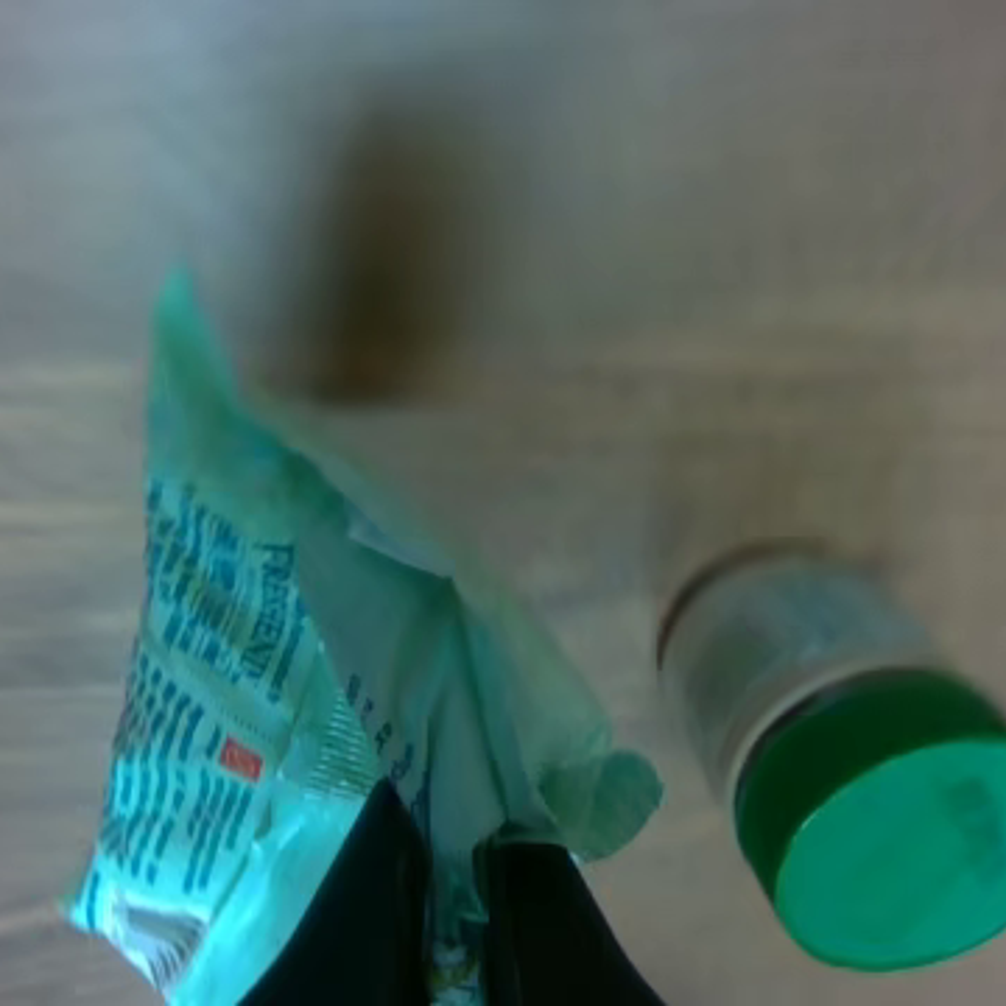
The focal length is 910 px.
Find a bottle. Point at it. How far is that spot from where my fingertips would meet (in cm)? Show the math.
Where the fingertips would meet: pixel (467, 832), depth ≈ 9.5 cm
Bottle: pixel (890, 792), depth ≈ 17.5 cm
Ahead = object depth − fingertip depth = 17.5 − 9.5 = 8.0 cm
Right of the fingertips ≈ 8.2 cm
Down from the fingertips ≈ 2.2 cm
Total distance = √(ahead² + right² + down²) = √(8.0² + 8.2² + 2.2²) = 11.7 cm
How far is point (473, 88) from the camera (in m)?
0.192
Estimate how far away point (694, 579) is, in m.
0.250
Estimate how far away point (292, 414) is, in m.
0.217
